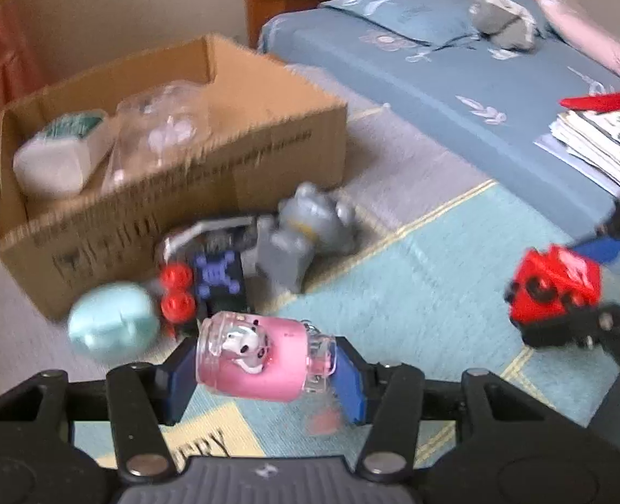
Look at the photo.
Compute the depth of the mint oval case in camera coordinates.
roughly 20.7 cm
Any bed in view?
yep
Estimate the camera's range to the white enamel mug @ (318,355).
I don't see any white enamel mug in this image.
